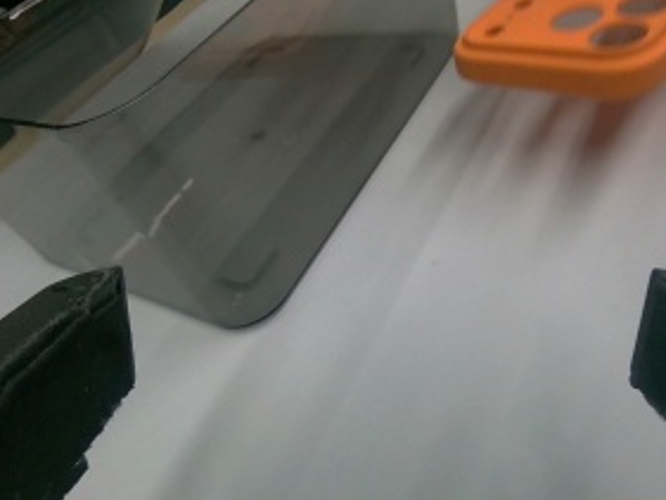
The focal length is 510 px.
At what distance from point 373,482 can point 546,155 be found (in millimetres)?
149

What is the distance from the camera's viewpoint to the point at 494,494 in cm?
13.6

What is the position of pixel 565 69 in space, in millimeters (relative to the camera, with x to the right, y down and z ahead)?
(73, -57, 161)

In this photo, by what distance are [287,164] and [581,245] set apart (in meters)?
0.109

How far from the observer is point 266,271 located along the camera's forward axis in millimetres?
191

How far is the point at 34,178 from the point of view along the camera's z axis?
0.171 metres

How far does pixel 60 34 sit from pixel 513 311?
0.881ft

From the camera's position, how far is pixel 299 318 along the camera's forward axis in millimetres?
196

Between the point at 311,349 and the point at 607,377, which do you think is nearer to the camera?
the point at 607,377

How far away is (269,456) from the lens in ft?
0.533

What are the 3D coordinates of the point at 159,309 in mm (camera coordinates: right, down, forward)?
(-74, 26, 221)

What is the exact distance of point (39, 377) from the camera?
0.201 feet

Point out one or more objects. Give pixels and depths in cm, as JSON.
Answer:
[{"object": "box", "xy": [226, 155], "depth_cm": 16.2}, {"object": "case", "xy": [591, 31], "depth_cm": 16.4}]

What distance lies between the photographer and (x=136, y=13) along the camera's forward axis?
0.316 metres

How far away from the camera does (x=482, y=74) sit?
0.184 metres

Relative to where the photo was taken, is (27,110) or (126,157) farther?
(27,110)

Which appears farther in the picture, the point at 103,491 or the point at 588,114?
the point at 588,114

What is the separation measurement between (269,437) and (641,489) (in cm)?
10.6
